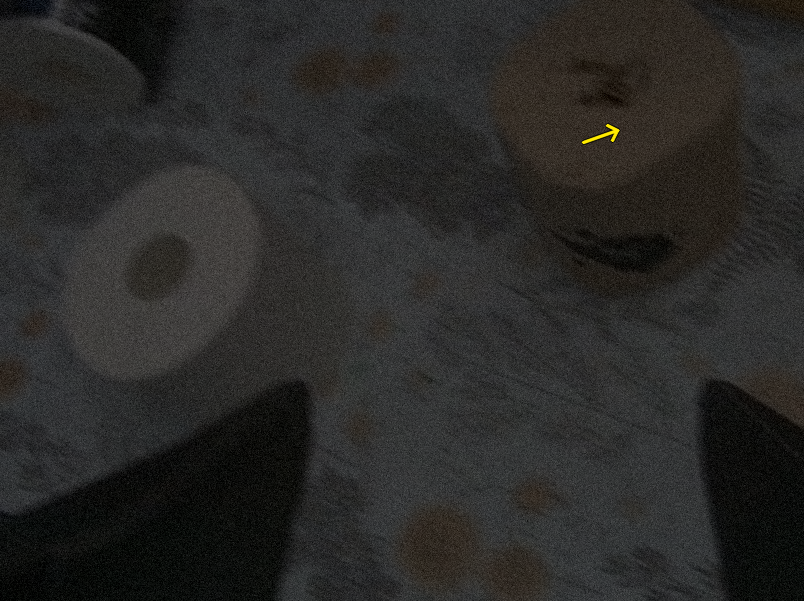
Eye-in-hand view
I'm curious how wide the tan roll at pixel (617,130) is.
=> 3.9 inches
